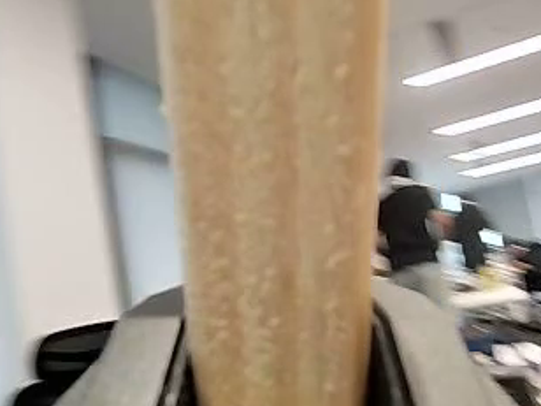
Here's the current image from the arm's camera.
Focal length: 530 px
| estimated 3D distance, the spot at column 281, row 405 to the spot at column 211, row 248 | 2.3 cm |
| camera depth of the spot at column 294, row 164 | 6.2 cm |
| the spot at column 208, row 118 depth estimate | 6.2 cm |
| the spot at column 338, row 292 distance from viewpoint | 6.5 cm |
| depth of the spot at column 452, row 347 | 6.9 cm |
